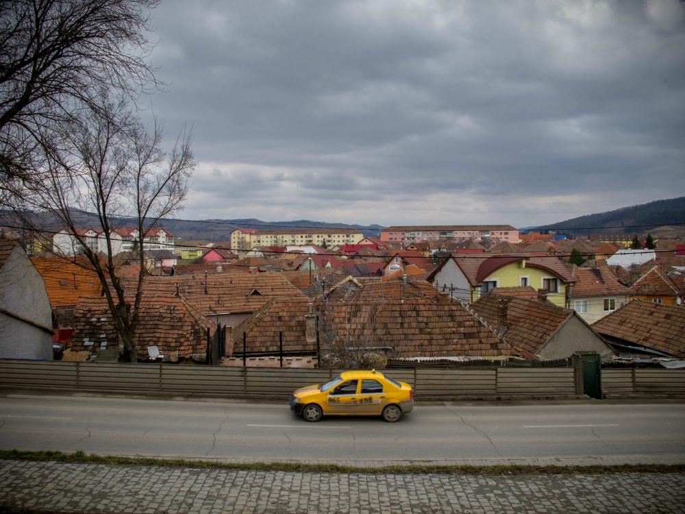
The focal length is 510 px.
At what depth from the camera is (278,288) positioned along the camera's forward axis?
32.7m

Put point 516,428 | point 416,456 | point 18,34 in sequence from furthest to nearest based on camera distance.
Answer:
1. point 516,428
2. point 416,456
3. point 18,34

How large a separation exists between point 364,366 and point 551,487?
8.90 m

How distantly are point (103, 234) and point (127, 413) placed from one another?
26.1 ft

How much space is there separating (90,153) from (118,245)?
17013mm

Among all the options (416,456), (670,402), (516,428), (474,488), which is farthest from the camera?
(670,402)

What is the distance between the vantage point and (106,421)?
13.2 metres

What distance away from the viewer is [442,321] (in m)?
21.8

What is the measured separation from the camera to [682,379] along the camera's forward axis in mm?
16641

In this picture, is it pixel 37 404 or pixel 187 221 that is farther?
pixel 187 221

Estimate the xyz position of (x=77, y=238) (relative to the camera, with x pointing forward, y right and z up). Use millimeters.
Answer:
(17250, -8921, 612)

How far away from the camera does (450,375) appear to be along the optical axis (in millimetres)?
15992

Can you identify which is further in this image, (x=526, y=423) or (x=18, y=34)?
(x=526, y=423)

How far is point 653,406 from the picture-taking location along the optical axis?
1556 centimetres

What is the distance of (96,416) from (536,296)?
979 inches

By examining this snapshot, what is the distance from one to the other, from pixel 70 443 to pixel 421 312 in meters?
14.4

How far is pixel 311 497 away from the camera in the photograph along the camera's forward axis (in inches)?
341

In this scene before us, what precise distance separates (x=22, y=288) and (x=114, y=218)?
246 inches

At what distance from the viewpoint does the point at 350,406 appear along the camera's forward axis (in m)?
13.6

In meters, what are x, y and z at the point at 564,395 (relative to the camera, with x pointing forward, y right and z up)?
(16.33, 7.07, -4.42)

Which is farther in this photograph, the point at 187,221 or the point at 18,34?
the point at 187,221

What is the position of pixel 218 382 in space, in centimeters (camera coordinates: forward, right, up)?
(1609, -391, -395)

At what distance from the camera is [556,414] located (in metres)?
14.5
